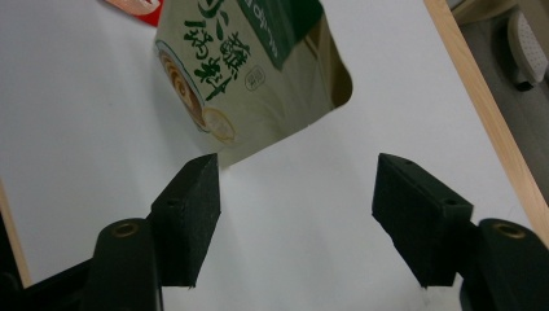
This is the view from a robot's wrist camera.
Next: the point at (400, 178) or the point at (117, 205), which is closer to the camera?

The point at (400, 178)

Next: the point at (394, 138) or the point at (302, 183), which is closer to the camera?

The point at (302, 183)

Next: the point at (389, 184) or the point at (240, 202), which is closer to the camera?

The point at (389, 184)

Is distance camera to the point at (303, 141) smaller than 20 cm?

No

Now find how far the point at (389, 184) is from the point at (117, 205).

19 cm

